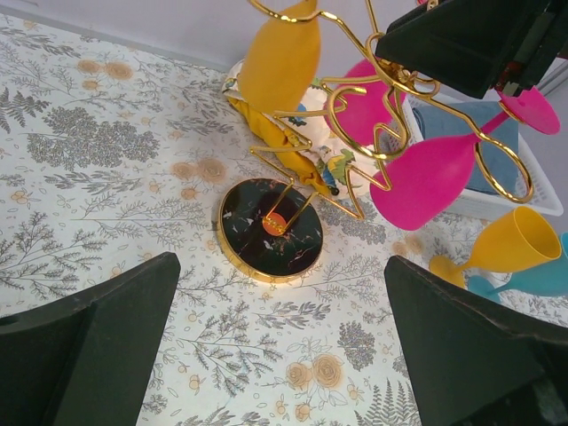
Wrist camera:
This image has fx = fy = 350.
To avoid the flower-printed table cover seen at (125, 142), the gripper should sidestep right.
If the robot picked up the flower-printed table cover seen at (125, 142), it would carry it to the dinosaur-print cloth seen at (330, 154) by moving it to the right in the frame.
